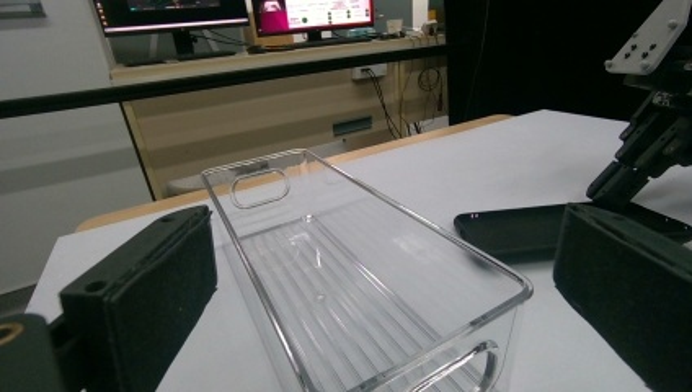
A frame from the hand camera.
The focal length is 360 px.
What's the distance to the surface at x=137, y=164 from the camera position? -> 128.6 centimeters.
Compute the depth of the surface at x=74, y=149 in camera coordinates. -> 118.0 centimeters.
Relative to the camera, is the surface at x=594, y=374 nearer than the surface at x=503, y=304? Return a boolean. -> False
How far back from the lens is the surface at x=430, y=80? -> 184.2 centimeters.
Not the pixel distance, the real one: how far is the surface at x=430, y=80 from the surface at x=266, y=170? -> 169.1 centimeters.
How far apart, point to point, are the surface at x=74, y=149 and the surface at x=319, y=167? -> 125.1 centimeters.
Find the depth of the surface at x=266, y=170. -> 33.3 centimeters.
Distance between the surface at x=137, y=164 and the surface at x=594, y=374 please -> 143.5 centimeters.
